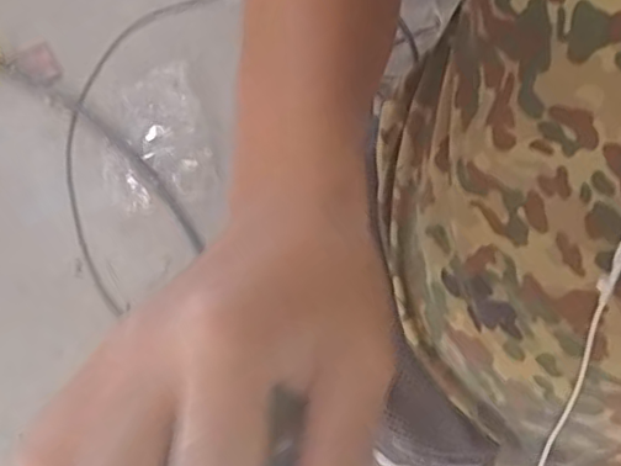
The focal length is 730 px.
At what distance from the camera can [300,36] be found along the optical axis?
337 mm

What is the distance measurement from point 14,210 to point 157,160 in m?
0.285

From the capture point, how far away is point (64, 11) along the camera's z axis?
1.659 metres

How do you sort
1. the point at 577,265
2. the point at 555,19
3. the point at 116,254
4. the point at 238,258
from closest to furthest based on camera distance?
the point at 238,258 → the point at 555,19 → the point at 577,265 → the point at 116,254

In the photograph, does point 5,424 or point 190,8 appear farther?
point 190,8

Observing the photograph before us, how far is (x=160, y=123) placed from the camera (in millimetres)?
1515

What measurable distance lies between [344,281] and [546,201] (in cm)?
13.4

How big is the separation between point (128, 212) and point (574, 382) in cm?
119.5

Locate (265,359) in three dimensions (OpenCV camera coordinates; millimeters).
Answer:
(-12, 35, 203)

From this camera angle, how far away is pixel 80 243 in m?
1.417

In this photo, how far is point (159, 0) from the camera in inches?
67.84

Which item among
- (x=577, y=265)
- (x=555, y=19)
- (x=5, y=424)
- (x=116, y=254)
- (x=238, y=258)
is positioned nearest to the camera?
(x=238, y=258)

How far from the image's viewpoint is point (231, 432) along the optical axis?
0.614 ft

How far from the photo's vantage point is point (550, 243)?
327 mm

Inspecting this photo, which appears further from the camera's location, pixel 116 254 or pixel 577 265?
pixel 116 254

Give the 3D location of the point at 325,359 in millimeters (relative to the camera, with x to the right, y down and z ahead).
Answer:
(5, 37, 215)

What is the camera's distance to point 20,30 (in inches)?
63.28

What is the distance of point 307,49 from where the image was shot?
331 mm

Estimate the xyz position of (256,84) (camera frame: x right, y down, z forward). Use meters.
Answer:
(-0.024, -0.066, 0.322)

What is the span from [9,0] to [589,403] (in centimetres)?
160.9

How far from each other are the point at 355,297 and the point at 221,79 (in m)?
1.394

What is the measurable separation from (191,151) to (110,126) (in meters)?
0.176

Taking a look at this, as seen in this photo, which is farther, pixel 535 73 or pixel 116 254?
pixel 116 254
